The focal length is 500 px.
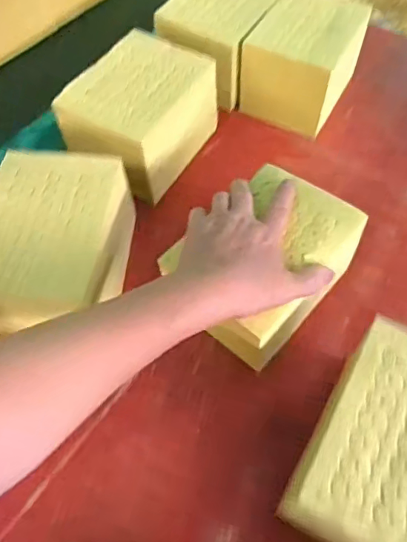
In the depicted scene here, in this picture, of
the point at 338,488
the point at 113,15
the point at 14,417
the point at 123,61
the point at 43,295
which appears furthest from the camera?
the point at 113,15

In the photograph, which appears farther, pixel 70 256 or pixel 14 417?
pixel 70 256

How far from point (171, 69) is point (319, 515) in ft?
1.578

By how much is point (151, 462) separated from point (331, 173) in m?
0.417

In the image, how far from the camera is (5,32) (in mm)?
699

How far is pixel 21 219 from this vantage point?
1.502 ft

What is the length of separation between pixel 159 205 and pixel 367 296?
0.863 feet

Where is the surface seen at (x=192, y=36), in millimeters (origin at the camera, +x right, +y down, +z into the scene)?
(-14, -297, 624)

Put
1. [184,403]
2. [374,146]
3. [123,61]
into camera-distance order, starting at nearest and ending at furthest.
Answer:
[184,403], [123,61], [374,146]

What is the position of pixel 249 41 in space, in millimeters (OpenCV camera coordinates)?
(57, -286, 613)

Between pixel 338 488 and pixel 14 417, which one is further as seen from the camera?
pixel 338 488

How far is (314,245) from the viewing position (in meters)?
0.447

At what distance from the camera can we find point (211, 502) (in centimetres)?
43.7

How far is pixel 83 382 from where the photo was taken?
322mm

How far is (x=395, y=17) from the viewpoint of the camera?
7.517 ft

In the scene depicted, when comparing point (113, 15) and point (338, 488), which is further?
point (113, 15)

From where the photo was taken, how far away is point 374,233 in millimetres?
600

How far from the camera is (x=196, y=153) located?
64.5 centimetres

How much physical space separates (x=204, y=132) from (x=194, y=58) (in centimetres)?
9.2

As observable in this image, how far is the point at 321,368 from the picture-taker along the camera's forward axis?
48.9 cm

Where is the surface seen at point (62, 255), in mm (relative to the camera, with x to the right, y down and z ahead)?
(-124, -14, 440)

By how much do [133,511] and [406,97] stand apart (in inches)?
26.20
